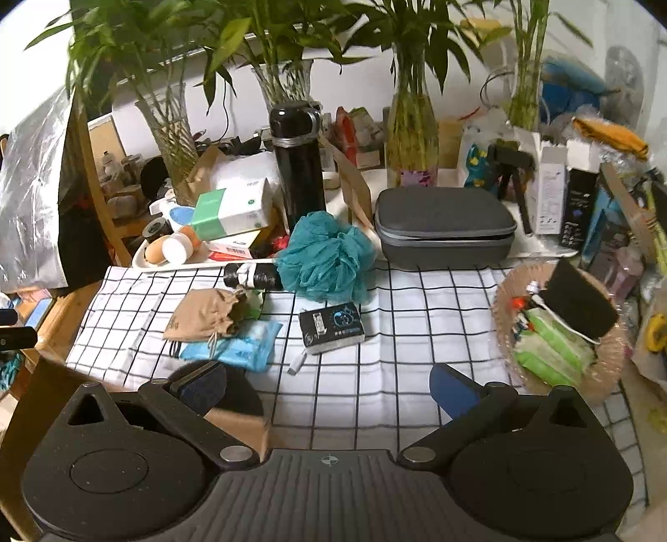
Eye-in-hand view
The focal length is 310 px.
[request] When passing the brown drawstring pouch over to the black tissue pack at (332,327), does the object travel rightward in the photo?
[reply] Yes.
[request] If the brown drawstring pouch were knocked straight sideways toward the closer of the photo's left and right edges, which edge would it head for, right or left?
[reply] Left.
[request] If the camera wanted to lean toward the grey zip case at (444,227), which way would it lean, left or right?
[reply] Right.
